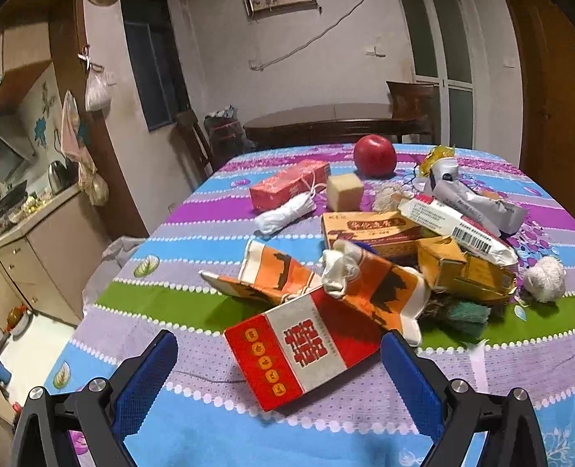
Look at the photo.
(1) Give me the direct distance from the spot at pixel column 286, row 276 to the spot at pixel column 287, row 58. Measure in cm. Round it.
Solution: 225 centimeters or so.
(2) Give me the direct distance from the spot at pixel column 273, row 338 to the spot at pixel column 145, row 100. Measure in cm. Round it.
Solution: 189 centimeters or so.
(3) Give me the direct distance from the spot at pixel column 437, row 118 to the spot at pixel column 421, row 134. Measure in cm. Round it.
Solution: 37 centimeters or so.
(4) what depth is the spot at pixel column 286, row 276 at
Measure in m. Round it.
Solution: It's 0.23 meters away.
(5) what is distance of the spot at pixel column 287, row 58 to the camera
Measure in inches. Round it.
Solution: I'd say 72 inches.
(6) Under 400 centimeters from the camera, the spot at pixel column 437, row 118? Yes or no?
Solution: Yes
